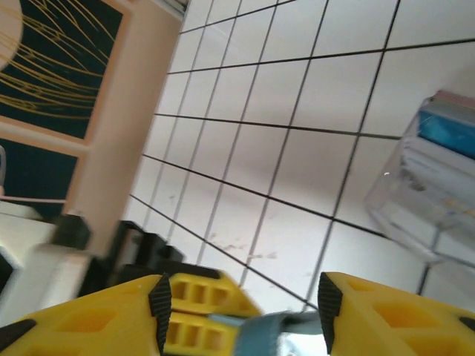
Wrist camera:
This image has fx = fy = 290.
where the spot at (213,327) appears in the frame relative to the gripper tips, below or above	Below.
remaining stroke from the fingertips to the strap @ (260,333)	0.02 meters.
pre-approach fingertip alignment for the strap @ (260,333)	Right: 0.01 meters / down: 0.05 meters.
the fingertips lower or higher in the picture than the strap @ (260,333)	Higher.
